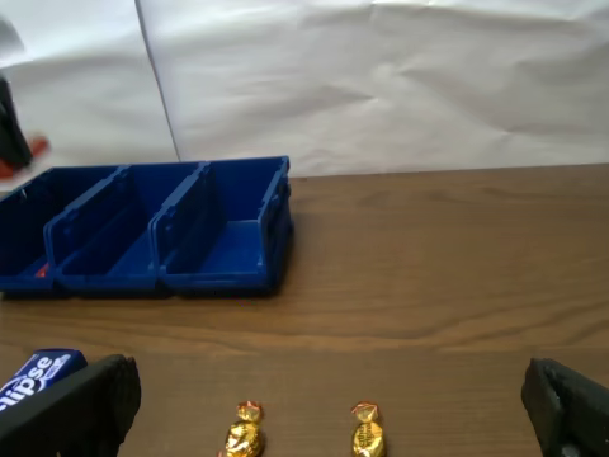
### Range to the surface at (121,67)?
0.57 meters

### What's the depth of the surface at (236,103) in this frame?
0.58 meters

### What's the depth of the surface at (420,345) in this frame?
0.32 meters

### The surface at (24,178) and the surface at (160,325): which one is nearer to the camera?
The surface at (160,325)

### From where this photo was taken, how far away is the surface at (456,401)?
0.27 meters

